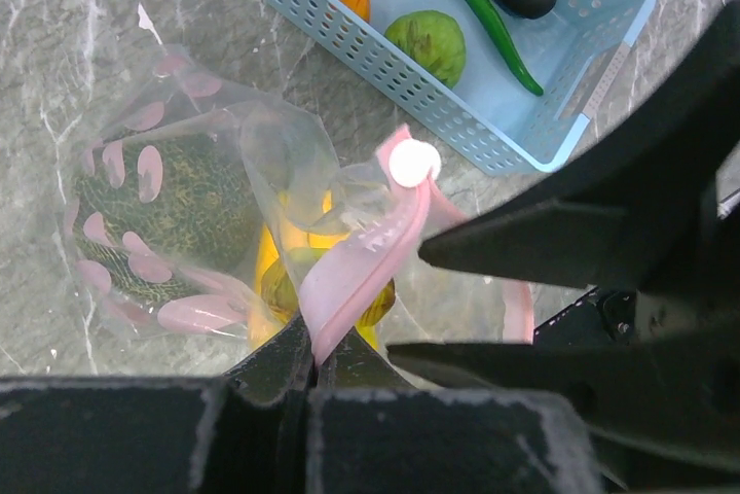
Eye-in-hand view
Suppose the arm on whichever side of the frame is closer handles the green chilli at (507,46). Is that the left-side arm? no
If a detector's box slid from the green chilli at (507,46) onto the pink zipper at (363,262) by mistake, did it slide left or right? left
